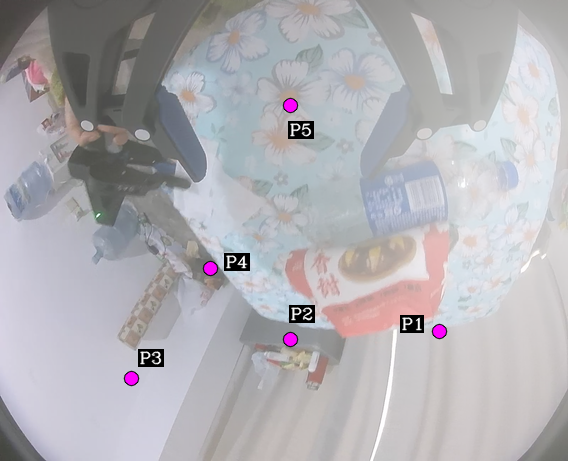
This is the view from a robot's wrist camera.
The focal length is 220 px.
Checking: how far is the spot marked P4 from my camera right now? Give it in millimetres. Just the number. 1311
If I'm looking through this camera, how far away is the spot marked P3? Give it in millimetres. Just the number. 1058
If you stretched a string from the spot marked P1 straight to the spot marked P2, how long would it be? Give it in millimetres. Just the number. 770
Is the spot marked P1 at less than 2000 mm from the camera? Yes.
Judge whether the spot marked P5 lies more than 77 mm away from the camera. Yes.
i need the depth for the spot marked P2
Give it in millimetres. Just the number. 1001
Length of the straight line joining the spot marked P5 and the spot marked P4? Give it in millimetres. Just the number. 1262
